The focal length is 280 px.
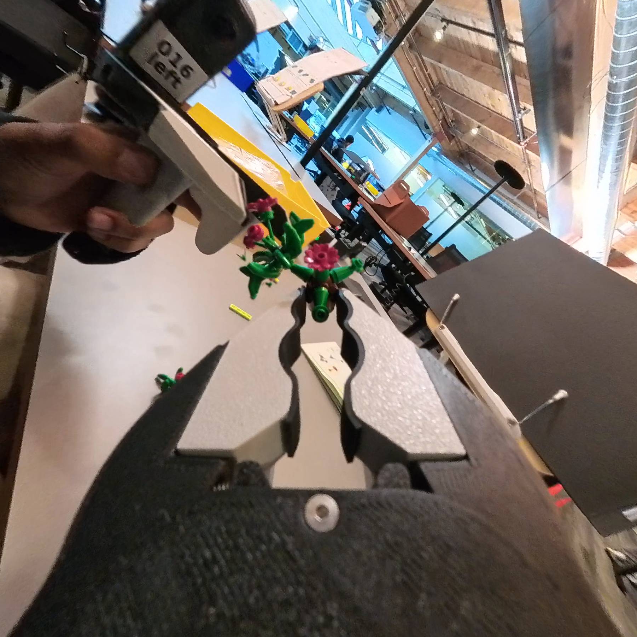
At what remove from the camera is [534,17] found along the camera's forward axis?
2087mm

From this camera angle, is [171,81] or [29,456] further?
[171,81]

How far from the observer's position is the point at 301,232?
0.136 metres

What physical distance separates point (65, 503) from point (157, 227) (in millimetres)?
174

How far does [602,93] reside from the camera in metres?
2.679

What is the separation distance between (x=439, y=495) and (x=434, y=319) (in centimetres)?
55.9

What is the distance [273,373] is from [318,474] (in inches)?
10.03

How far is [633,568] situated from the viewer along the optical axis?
2814mm

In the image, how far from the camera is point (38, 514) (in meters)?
0.153

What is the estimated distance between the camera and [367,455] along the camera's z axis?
7.3cm

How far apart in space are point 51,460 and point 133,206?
155 millimetres

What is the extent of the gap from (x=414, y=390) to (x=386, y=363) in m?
0.012

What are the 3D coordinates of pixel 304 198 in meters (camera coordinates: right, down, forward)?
(-0.032, -0.300, 0.712)

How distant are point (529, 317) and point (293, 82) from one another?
134.9 centimetres

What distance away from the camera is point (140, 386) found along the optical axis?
0.231 meters

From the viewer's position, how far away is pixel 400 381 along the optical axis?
0.081 m

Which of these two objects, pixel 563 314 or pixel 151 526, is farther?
pixel 563 314

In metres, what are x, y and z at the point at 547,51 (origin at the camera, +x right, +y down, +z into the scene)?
(1.919, -2.225, 2.316)

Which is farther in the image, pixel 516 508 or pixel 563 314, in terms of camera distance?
pixel 563 314

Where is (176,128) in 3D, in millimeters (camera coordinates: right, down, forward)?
(-65, -87, 132)

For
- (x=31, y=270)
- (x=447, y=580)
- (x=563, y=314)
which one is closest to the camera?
(x=447, y=580)

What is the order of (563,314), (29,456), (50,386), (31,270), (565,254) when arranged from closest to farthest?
1. (29,456)
2. (50,386)
3. (31,270)
4. (563,314)
5. (565,254)

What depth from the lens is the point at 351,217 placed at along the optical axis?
325.2 centimetres
